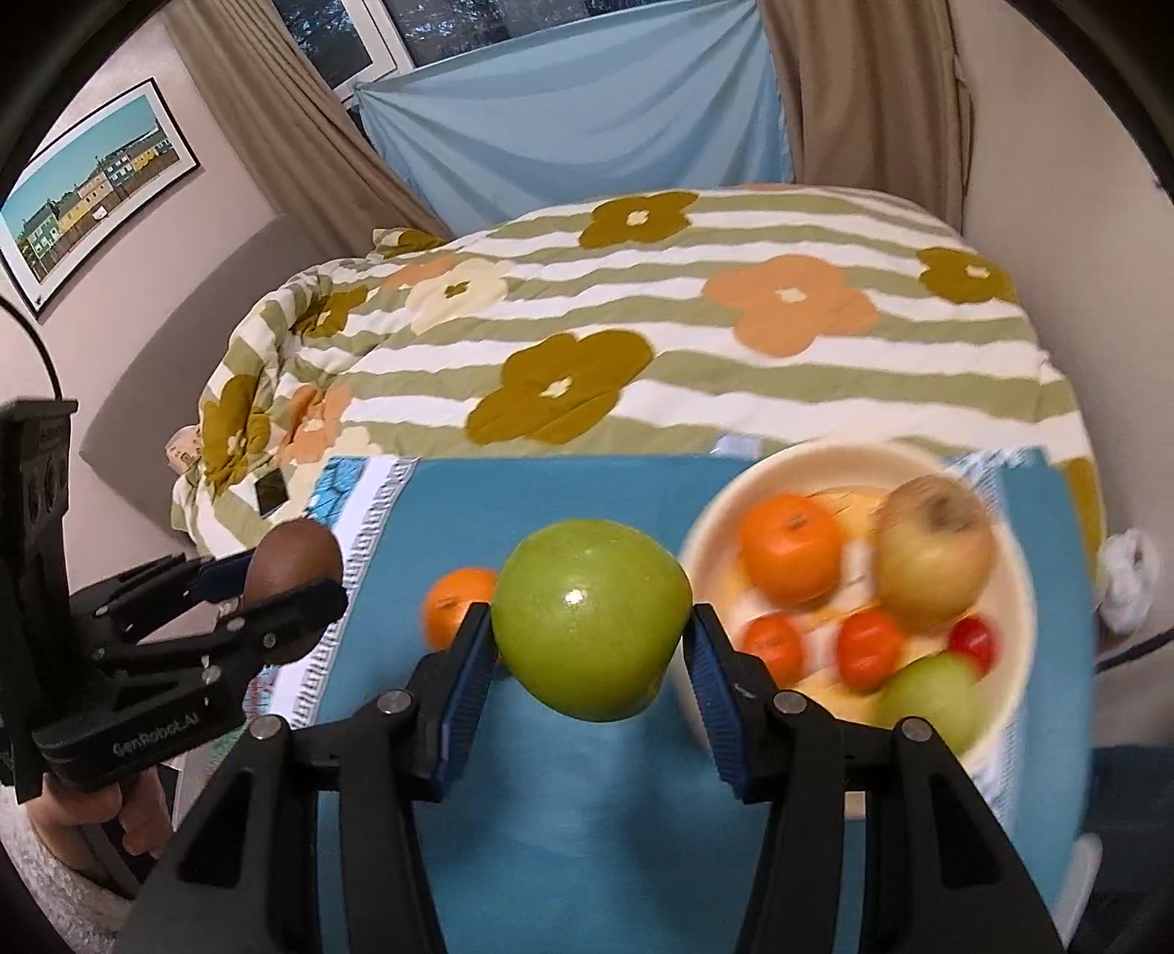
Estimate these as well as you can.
Between the green apple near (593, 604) and the orange near (792, 541), which would min() with key set to pixel x return, the green apple or the orange near (792, 541)? The green apple
Would a camera move just long enough to touch the green apple be too short to touch the orange near (792, 541)? Yes
Someone behind the camera is looking at the orange near (792, 541). Which way should they turn their head to see the green apple, left or right? Left
Would the orange near (792, 541) need a longer hook than the green apple to pull it in to the camera? Yes
